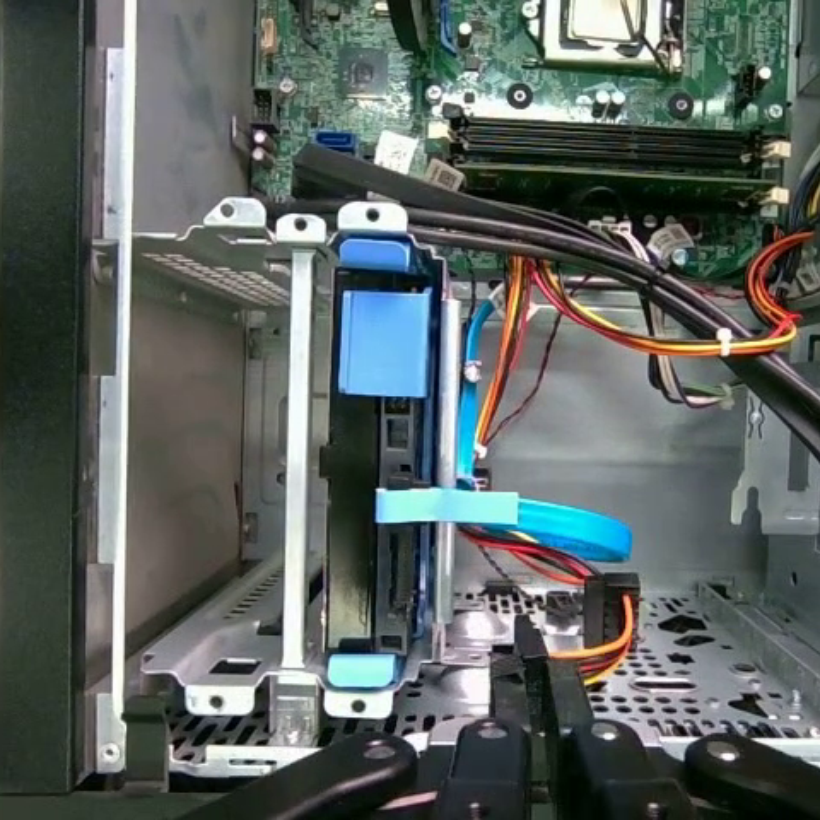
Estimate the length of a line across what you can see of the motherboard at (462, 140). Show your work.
Real size: about 23.1 cm
Endpoints: (258, 140), (784, 140)
Size in pixels = 784 - 258 = 526 px
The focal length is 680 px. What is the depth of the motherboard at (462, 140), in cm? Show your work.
Depth = focal length * real size / size in pixels = 680 * 23.1 / 526 = 29.9 cm
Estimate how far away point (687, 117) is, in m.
0.310
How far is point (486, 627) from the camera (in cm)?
26.4
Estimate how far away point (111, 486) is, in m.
0.158
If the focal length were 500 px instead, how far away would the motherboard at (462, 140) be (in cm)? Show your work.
Depth = focal length * real size / size in pixels = 500 * 23.1 / 526 = 22.0 cm
